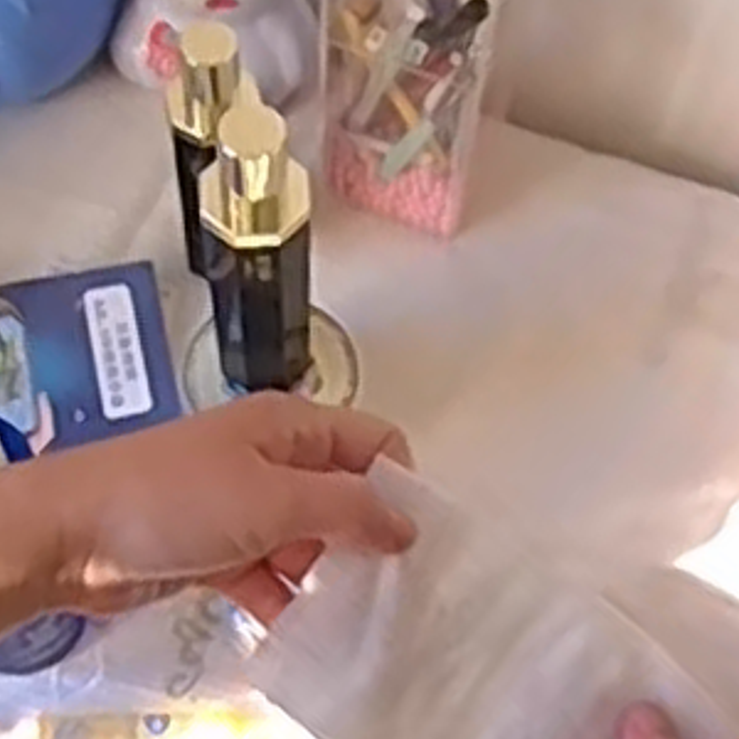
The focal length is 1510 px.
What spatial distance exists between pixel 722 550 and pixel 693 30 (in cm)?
29.3

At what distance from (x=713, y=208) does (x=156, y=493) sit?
1.782 feet

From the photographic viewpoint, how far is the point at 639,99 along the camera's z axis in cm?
89.1

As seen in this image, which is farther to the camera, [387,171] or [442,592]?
[387,171]

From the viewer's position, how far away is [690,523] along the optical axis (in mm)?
784

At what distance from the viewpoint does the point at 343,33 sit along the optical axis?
2.531 ft

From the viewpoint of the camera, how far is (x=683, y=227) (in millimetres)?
885

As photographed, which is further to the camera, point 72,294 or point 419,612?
point 72,294

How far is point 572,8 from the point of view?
2.773 ft

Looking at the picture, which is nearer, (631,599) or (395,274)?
(631,599)

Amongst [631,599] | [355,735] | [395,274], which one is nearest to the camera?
[355,735]

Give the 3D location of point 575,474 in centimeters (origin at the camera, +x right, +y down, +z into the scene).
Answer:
(10.6, 5.4, 79.9)

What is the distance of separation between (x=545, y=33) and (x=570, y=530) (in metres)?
0.28

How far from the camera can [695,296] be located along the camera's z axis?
859mm

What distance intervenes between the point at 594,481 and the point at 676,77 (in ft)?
0.81

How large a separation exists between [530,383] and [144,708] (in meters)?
0.27

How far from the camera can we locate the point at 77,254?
84.9cm

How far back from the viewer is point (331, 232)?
2.812 ft

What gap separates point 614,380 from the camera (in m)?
0.83

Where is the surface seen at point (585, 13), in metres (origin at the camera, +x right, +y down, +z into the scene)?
(0.121, -0.200, 0.850)

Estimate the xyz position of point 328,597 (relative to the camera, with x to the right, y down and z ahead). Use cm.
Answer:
(-1.3, 7.1, 47.3)

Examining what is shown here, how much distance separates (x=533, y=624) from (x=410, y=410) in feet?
1.08

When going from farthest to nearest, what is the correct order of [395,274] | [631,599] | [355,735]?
1. [395,274]
2. [631,599]
3. [355,735]
